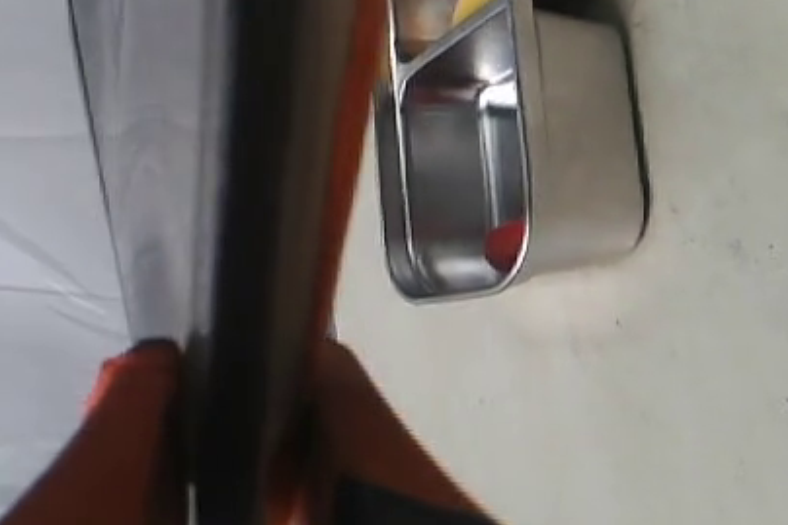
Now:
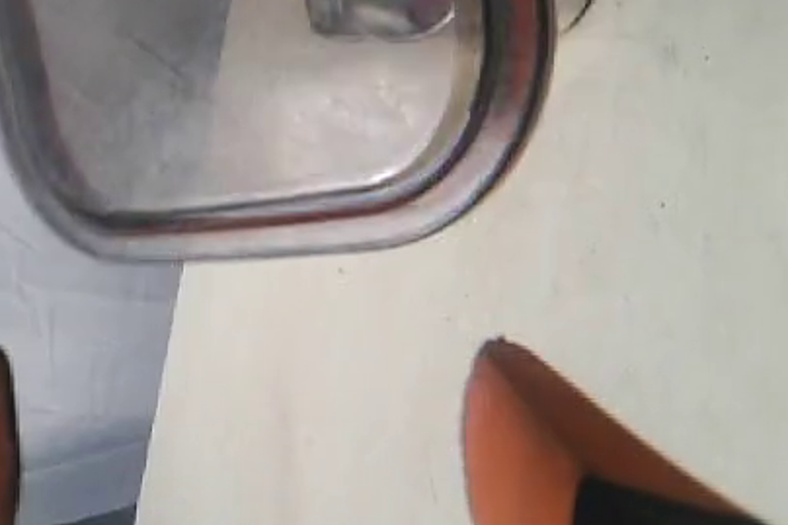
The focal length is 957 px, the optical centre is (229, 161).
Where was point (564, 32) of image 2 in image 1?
[634, 249]
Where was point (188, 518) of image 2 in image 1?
out of view
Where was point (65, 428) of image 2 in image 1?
out of view
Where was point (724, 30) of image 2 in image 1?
[778, 218]
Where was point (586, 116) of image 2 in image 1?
[684, 324]
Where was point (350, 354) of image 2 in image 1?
out of view
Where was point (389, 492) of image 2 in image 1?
out of view
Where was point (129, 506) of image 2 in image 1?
out of view
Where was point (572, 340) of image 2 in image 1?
out of view
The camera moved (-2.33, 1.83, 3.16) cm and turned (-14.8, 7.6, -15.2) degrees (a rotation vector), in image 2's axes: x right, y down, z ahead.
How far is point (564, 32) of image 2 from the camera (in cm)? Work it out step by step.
Match in image 1: (634, 249)
Lens distortion: small
Corrected for the turn = (634, 249) rotated by (14.8, -7.6, 15.2) degrees = (488, 87)
Parallax in x = 488 - 564 = -76 px
Pixels from centre = 488 - 229 = 259 px
Depth = (focal length · move right - pixels from centre · move ahead) / parallax = (957 · (-2.33) - 259 · 3.16) / (-76) = (-2229.81 - 818.44) / (-76) = -3048.25 / (-76) = 40.1 cm
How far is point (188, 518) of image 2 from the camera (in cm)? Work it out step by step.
Match in image 1: out of view, so can't triangulate
Estimated depth ≈ 65.6 cm
